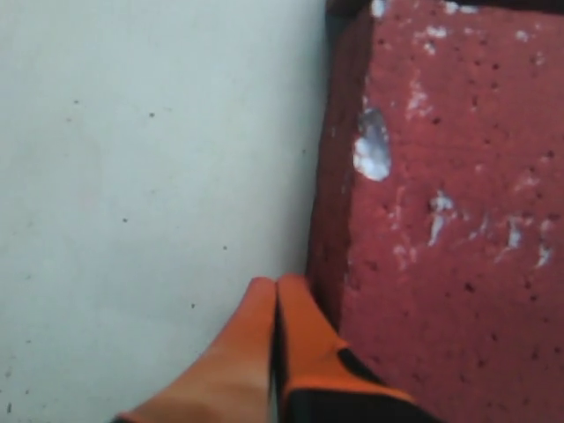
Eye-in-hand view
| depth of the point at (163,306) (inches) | 5.4 |
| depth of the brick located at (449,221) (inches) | 4.0 |
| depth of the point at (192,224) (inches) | 5.4 |
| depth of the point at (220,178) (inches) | 5.4 |
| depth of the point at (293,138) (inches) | 5.5 |
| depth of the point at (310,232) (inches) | 5.4 |
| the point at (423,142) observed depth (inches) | 4.0 |
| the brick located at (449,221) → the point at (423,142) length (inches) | 0.8 |
